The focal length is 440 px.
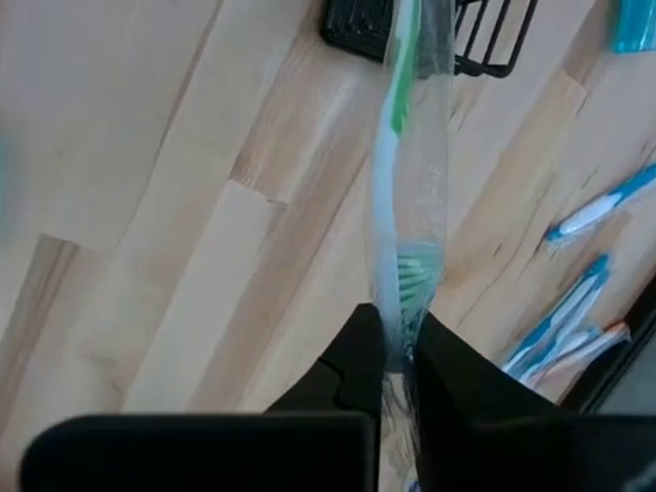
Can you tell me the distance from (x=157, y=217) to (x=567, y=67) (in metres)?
0.309

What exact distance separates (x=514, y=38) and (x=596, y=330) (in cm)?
28.5

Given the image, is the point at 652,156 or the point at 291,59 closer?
the point at 291,59

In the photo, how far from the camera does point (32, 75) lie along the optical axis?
25.0 centimetres

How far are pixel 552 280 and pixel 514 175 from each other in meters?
0.113

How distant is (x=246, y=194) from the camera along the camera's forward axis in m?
0.300

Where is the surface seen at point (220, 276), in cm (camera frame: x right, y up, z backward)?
(-7.5, -2.2, -31.7)

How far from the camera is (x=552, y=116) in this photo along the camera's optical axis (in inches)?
12.97

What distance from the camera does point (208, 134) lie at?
0.281 m

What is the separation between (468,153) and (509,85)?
55mm

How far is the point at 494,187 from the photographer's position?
0.341m

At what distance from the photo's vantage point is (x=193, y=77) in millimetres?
267

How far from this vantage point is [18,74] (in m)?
0.248

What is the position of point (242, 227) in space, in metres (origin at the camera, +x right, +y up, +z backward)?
(-0.058, 0.013, -0.308)

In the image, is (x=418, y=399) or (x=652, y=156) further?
(x=652, y=156)

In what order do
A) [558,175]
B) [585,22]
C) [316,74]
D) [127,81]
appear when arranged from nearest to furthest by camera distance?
[127,81]
[316,74]
[585,22]
[558,175]

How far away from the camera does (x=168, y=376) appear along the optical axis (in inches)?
13.22
